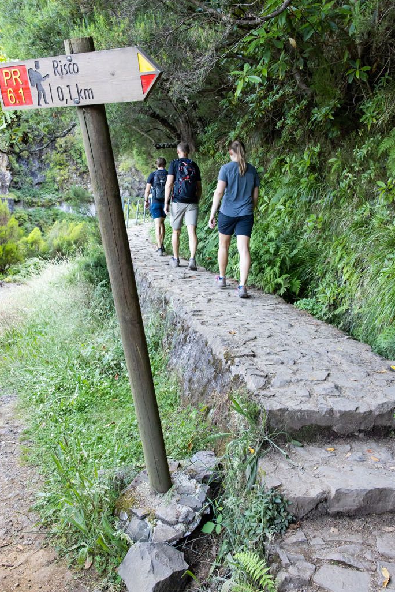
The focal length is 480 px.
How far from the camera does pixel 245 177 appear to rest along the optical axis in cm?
594

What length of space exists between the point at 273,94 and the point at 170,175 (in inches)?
77.3

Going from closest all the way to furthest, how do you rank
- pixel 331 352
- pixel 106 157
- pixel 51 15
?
pixel 106 157 < pixel 331 352 < pixel 51 15

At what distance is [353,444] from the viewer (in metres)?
3.17

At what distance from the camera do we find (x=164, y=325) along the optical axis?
19.6 feet

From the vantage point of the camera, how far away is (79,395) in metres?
5.36

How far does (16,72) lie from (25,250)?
50.6ft

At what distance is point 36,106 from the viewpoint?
9.03 feet

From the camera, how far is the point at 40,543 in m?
3.36

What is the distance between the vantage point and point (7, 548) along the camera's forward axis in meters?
3.36

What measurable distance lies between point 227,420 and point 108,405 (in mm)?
1979

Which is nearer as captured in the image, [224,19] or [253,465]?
[253,465]

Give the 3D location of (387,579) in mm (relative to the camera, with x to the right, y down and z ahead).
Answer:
(887, 1321, 2281)

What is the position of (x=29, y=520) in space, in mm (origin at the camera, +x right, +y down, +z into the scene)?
(-1267, 1693, 3621)

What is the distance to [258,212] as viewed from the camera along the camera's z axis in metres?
7.85

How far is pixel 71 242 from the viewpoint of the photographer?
56.4ft

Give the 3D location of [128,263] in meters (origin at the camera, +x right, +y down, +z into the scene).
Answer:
(-0.43, -0.20, 2.99)

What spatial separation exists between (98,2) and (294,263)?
14.4 feet

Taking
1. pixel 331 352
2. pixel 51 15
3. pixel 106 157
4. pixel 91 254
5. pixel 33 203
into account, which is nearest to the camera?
pixel 106 157

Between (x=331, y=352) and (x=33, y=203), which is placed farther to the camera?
(x=33, y=203)

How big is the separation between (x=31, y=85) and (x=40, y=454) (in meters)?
3.27

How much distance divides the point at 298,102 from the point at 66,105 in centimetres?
541

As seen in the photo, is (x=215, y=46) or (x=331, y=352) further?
(x=215, y=46)
